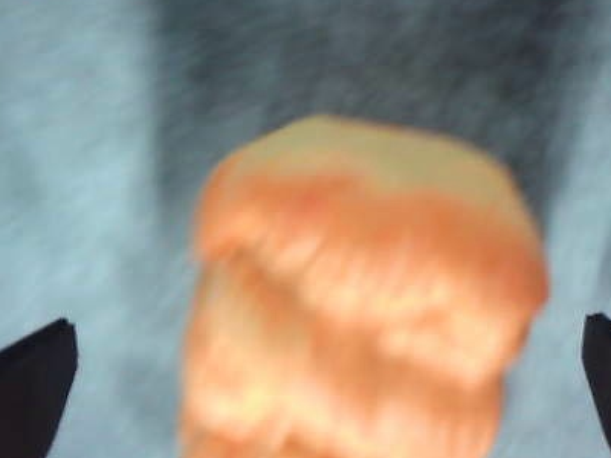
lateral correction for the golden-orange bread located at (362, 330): Right: 0.4 cm.
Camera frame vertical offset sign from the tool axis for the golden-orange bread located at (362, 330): Up.
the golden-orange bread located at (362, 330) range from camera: 10.3 cm.
